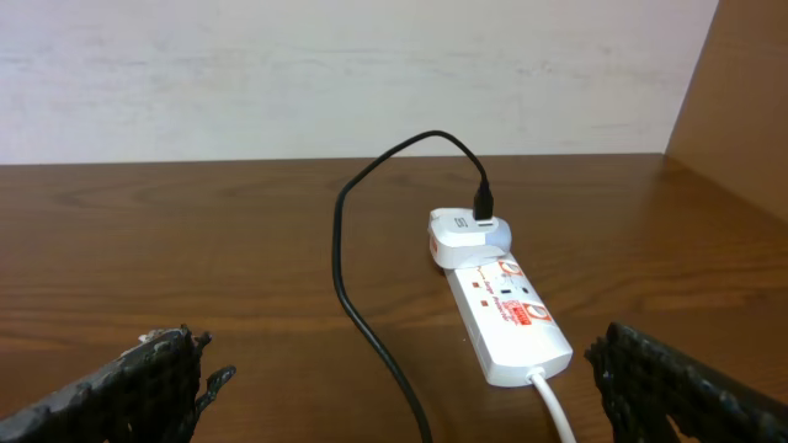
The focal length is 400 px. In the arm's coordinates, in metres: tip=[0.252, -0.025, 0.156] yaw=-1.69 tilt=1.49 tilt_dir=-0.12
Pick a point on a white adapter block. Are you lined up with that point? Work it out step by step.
White adapter block: pixel (521, 345)
Spot straight below the gripper: below the image
Error right in the image ≈ 0.088 m
Error up in the image ≈ 0.128 m
Image right, in the arm's axes = (cos(yaw), sin(yaw)) = (cos(-1.69), sin(-1.69)) = (-0.119, -0.993)
Image up, in the arm's axes = (-sin(yaw), cos(yaw)) = (0.993, -0.119)
Move = error right × image right + error up × image up = 0.088 × (-0.119, -0.993) + 0.128 × (0.993, -0.119) = (0.117, -0.103) m
Target = tip + move = (0.252, -0.025) + (0.117, -0.103) = (0.369, -0.128) m
Length of the move = √(0.117² + (-0.103)²) = 0.156 m
Lined up (within 0.02 m)? 0.156 ≥ 0.02, so no
